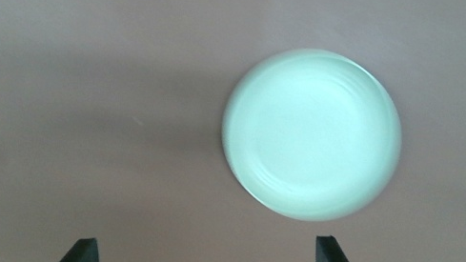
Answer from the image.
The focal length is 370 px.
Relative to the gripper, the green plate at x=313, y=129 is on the right.
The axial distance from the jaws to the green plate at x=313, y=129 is 0.340 m.
